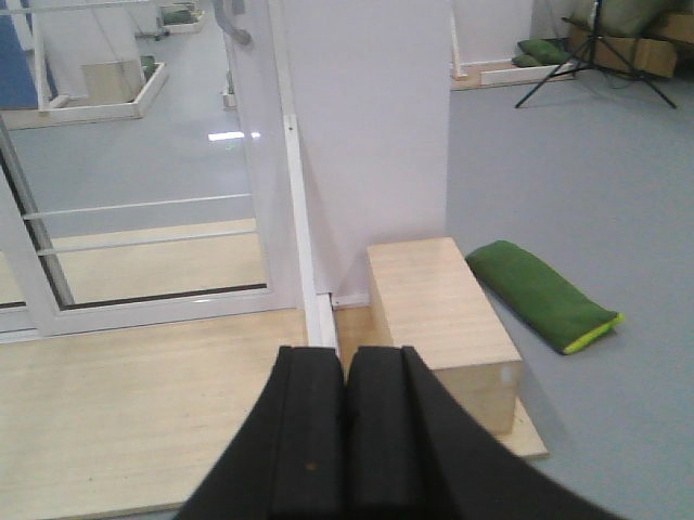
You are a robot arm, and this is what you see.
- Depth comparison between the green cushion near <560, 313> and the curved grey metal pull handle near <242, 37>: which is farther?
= green cushion
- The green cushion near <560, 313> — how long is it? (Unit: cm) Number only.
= 49.5
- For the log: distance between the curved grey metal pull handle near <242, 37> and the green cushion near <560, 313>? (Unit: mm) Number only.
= 1187
